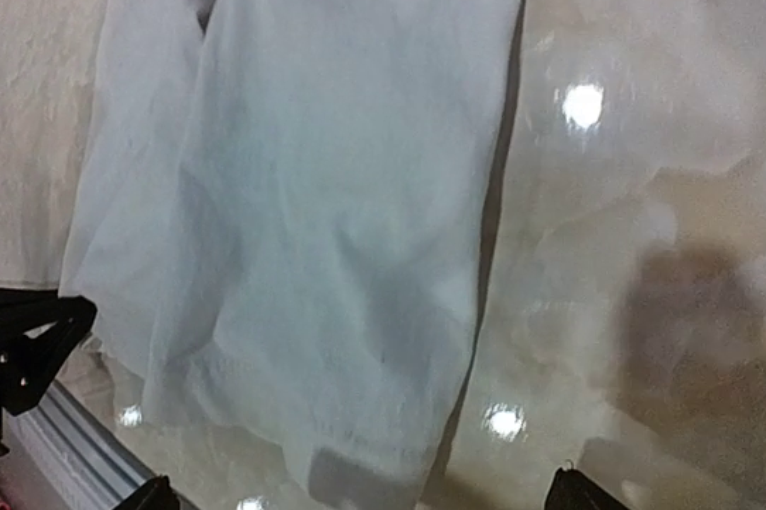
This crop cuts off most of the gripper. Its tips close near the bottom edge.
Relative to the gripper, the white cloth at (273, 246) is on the left.
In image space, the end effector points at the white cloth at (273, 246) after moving up.
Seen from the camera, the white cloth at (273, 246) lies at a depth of 16.8 centimetres.
